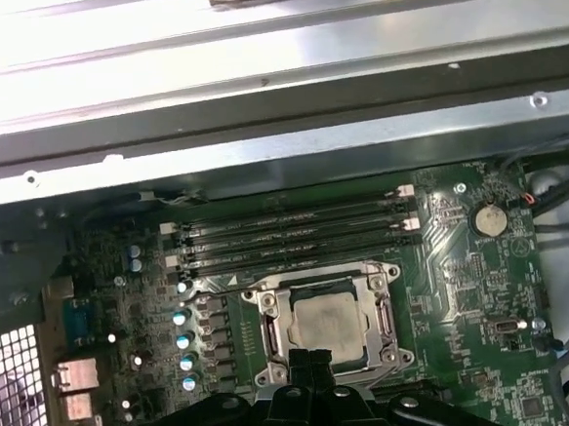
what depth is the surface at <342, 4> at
Roughly 28.2 cm.

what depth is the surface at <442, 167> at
Roughly 25.1 cm.

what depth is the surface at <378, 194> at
Roughly 24.7 cm.

